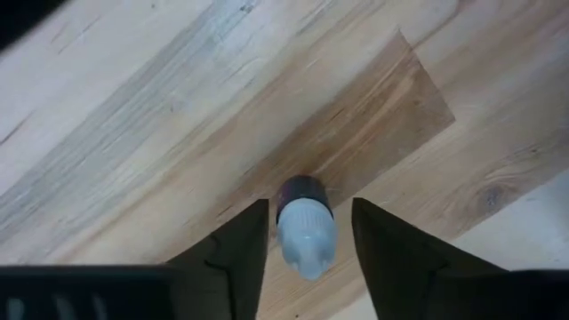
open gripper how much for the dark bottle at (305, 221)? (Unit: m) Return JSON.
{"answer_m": 0.018}
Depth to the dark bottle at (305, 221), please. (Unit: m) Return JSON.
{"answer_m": 0.086}
